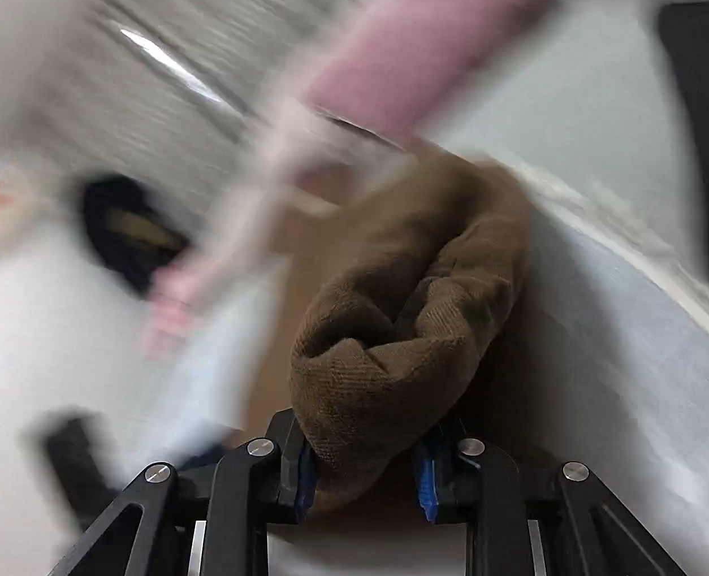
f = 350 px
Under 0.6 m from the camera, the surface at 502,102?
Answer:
Yes
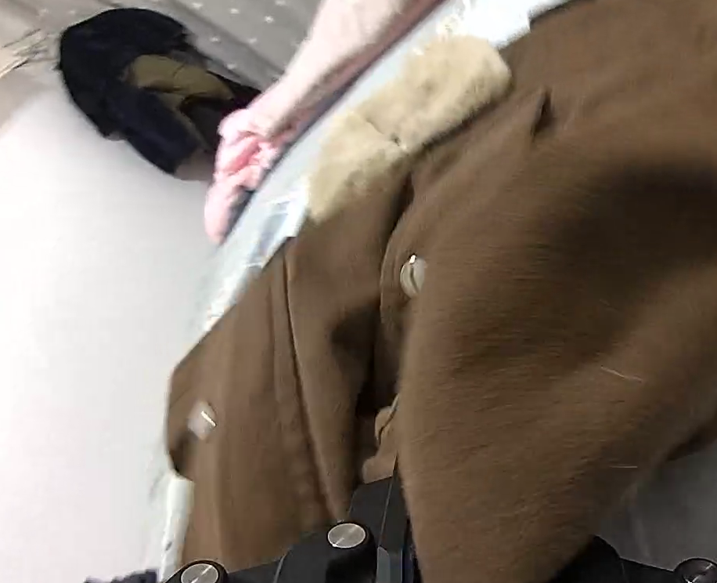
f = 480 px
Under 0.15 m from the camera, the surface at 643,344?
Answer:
Yes
